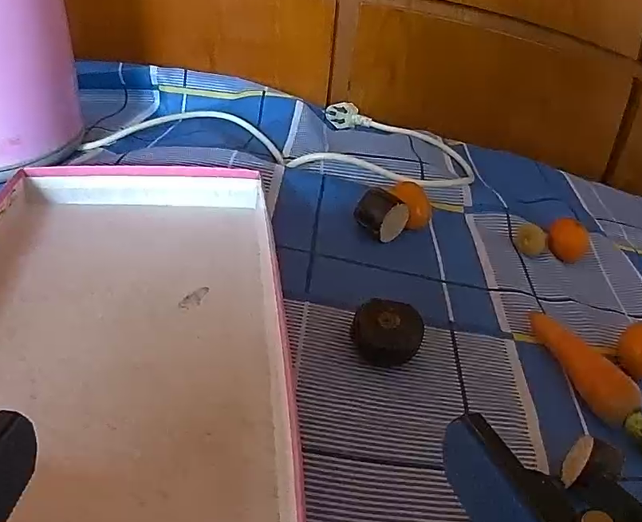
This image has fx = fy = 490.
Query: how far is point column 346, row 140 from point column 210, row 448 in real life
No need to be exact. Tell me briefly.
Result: ~0.36m
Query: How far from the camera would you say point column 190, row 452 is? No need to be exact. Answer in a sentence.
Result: Its depth is about 0.19m.
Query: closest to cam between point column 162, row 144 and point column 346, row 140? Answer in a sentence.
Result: It's point column 162, row 144.
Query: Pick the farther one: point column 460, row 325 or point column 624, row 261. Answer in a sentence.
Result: Point column 624, row 261 is farther.
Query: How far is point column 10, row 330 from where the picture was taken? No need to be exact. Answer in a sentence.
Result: It's roughly 0.22m from the lens.
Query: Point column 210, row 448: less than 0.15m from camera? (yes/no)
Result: no
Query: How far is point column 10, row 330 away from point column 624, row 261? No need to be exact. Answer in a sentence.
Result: I get 0.49m.
